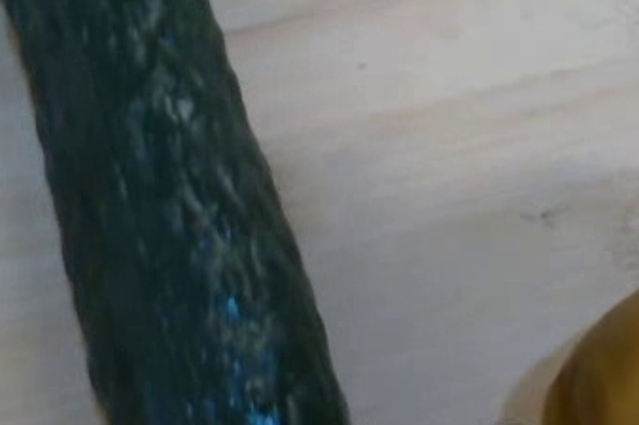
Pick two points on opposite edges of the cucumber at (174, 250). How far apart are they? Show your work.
True size ≈ 3.8 cm
Edge pixels: (69, 276), (286, 224)
Size in the image = √((286 - 69)² + (276 - 224)²) = 223 px
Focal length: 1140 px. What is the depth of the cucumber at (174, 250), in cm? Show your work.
Distance = focal length · true size / size in the image = 1140 · 3.8 / 223 = 19.4 cm
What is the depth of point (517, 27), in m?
0.237
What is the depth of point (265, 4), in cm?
23.4
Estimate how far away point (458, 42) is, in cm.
23.6
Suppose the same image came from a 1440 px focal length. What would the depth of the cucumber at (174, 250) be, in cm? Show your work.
Distance = focal length · true size / size in the image = 1440 · 3.8 / 223 = 24.5 cm
